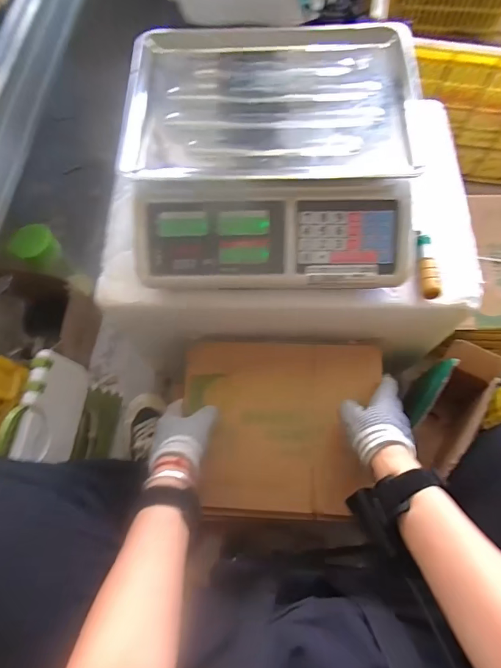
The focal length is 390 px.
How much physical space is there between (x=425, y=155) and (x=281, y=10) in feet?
1.161

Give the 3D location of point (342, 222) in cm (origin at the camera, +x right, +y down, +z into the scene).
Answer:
(10.7, -13.0, 45.7)

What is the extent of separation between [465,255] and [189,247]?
35.9 cm

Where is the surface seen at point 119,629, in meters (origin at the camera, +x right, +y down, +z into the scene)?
(-0.101, 0.228, 0.303)

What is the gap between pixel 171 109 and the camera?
0.457 m

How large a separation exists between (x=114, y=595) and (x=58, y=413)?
0.300m

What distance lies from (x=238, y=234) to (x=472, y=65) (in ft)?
2.003

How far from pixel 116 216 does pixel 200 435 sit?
1.074 feet

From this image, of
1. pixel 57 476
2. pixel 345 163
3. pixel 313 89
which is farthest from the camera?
pixel 313 89

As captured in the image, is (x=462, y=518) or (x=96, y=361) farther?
(x=96, y=361)

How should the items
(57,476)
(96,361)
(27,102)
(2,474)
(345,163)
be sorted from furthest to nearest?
(96,361) → (27,102) → (345,163) → (57,476) → (2,474)

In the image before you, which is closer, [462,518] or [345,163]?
[462,518]

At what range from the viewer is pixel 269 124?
469 millimetres

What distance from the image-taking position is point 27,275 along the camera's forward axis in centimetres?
75.4

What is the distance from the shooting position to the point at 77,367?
582 mm

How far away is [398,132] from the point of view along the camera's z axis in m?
0.438

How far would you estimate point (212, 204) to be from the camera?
0.460 m

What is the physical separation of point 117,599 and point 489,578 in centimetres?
29.4

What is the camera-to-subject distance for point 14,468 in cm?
35.5

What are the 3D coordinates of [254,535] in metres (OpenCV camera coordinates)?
(0.005, 0.296, 0.578)

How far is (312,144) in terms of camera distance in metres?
0.454

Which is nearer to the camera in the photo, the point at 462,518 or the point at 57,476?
the point at 462,518

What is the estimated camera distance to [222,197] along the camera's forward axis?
458 mm
